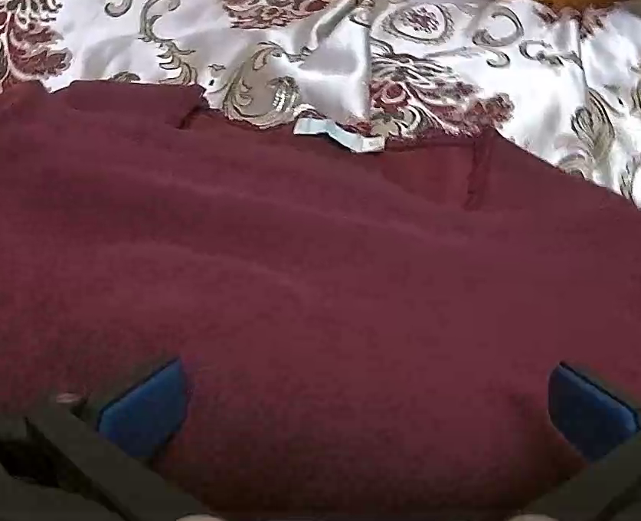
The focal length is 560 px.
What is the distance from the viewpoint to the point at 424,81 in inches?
14.84

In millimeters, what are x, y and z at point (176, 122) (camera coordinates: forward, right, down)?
(351, -94, -87)

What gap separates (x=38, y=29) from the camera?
0.400 meters

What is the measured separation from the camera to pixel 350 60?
15.39 inches

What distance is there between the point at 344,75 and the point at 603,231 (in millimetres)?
202

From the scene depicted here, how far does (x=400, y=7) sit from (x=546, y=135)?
24.1cm

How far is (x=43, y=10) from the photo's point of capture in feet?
1.342

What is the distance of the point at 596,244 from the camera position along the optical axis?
0.912ft

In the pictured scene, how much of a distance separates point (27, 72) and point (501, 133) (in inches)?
13.82

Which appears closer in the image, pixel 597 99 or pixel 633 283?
pixel 633 283

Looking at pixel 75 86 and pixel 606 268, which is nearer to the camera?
pixel 606 268

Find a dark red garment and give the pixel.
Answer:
(269,264)

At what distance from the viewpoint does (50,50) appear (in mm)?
397

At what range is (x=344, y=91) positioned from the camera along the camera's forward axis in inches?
14.40

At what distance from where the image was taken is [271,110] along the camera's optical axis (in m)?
0.370

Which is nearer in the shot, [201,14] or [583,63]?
[583,63]

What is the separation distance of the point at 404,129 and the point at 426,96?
0.117ft

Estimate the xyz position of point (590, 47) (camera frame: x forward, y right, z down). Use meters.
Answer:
(0.421, 0.229, -0.180)
